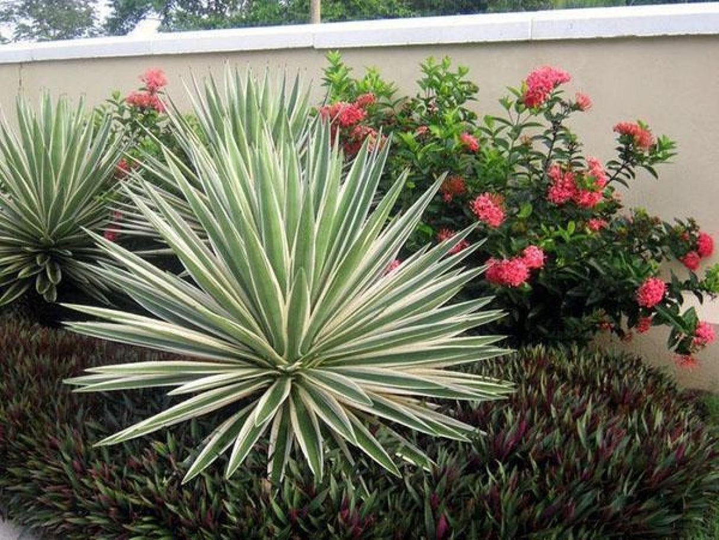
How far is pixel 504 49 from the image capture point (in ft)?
18.1

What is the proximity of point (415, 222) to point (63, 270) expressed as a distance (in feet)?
8.48

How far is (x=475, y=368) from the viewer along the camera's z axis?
400 cm

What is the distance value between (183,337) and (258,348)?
11.1 inches

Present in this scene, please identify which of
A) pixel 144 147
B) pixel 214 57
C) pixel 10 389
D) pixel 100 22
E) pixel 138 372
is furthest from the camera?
pixel 100 22

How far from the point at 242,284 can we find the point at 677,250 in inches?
103

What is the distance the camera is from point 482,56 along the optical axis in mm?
5598

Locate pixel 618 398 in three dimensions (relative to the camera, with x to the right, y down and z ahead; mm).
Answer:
(1161, 573, 3859)

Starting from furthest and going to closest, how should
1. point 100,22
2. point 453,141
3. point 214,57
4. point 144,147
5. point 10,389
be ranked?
point 100,22 > point 214,57 > point 144,147 > point 453,141 > point 10,389

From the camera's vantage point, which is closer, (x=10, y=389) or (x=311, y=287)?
(x=311, y=287)

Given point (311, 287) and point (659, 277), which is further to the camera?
point (659, 277)

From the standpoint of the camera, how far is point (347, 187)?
356 cm

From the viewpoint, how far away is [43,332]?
15.2 feet

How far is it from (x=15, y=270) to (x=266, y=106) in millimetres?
1775

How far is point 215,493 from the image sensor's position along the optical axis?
9.82 feet

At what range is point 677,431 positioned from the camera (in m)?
3.44

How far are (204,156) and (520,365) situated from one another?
1.77 m

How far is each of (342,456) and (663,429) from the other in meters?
1.31

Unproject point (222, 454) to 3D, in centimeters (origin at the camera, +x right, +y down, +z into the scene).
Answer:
(-51, 69, 322)

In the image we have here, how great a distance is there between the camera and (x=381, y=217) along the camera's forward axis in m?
3.42

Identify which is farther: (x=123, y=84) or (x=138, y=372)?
(x=123, y=84)

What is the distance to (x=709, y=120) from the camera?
491 cm

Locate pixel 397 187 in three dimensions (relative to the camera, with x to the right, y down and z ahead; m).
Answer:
(0.15, -0.34, 3.54)
